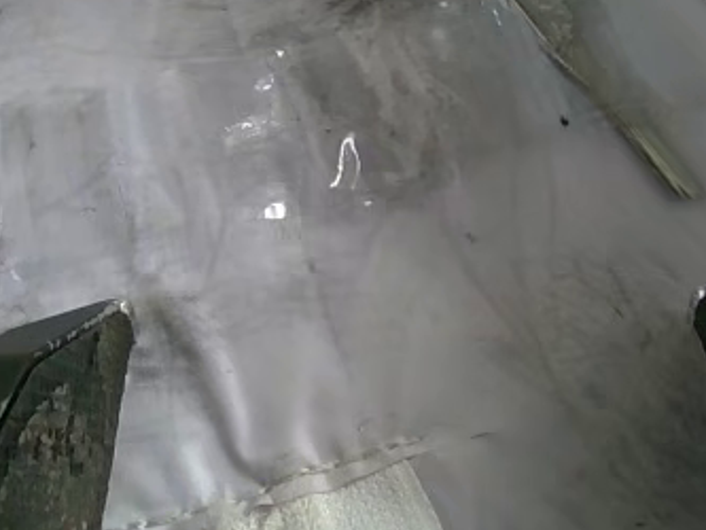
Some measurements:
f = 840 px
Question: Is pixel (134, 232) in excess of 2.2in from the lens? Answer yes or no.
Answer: Yes

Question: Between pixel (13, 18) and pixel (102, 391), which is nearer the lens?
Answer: Pixel (102, 391)

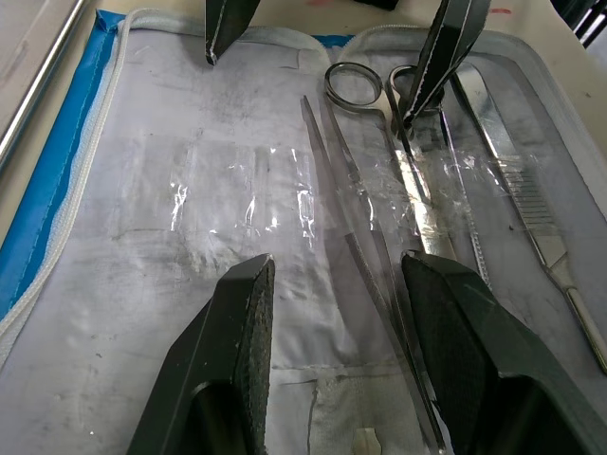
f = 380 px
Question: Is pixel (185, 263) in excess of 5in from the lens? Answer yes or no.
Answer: No

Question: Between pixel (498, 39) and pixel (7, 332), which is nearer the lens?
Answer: Pixel (7, 332)

